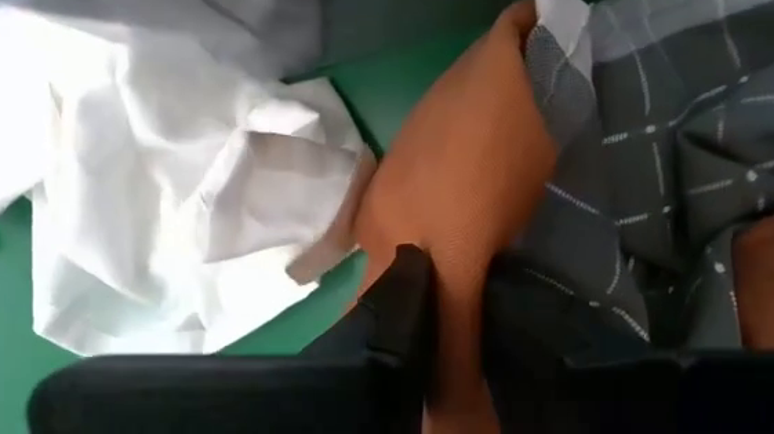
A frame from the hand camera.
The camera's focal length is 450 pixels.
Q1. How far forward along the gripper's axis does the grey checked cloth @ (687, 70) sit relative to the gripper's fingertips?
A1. About 10 centimeters

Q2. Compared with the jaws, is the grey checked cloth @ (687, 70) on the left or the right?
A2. Right

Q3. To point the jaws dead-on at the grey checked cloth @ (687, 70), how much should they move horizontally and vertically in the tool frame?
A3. Right 11 centimeters; up 4 centimeters

